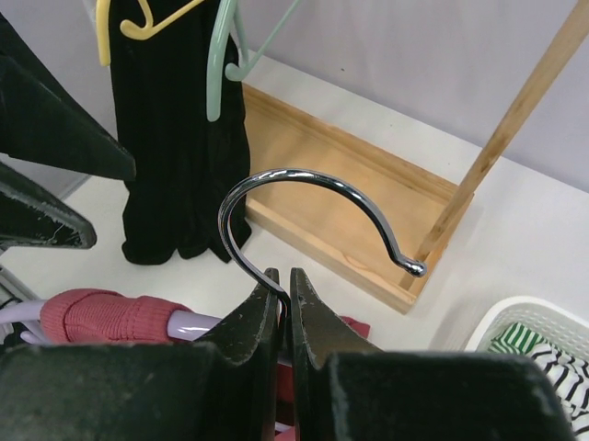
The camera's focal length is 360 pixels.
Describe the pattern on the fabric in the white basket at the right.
The fabric in the basket is striped, with green and white stripes and black and white stripes.
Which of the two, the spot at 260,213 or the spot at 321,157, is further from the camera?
the spot at 321,157
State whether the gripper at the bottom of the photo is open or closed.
The gripper is closed around the stem of a metal hook.
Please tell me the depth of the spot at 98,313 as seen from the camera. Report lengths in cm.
15.7 centimetres
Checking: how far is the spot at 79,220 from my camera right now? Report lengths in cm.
13.5 centimetres
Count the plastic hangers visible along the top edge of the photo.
There are two plastic hangers along the top edge.
